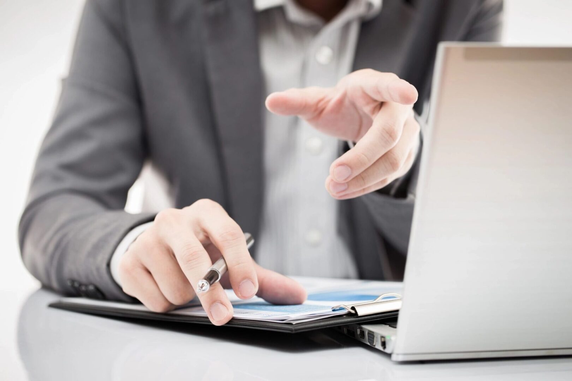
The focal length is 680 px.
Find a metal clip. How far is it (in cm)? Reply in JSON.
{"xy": [374, 305], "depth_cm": 47.8}
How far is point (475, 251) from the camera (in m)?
0.40
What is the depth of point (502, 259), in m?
0.40
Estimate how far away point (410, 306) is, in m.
0.40
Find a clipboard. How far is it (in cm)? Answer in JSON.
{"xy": [343, 319], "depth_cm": 46.0}
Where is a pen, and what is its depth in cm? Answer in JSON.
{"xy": [218, 270], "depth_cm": 49.5}
